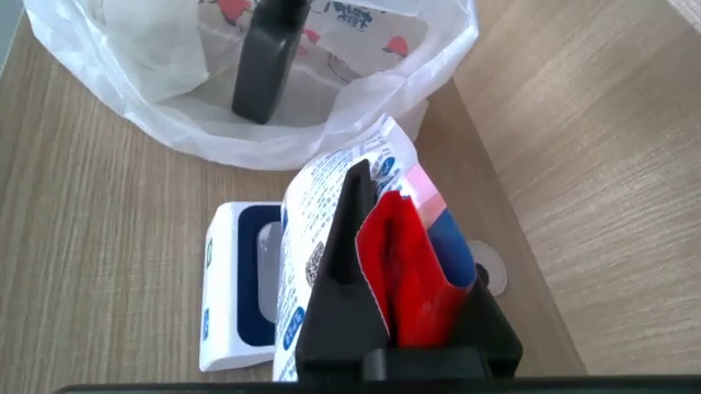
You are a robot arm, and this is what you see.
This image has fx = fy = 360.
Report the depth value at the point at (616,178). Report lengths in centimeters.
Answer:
31.4
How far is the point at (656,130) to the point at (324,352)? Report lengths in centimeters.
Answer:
34.7
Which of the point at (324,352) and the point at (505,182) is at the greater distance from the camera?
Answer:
point at (505,182)
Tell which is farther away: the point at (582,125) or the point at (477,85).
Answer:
point at (477,85)
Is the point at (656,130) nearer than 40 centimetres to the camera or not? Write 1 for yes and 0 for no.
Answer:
1
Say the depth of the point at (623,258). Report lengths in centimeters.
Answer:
30.6
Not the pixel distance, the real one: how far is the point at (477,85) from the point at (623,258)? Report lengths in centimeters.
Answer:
26.3
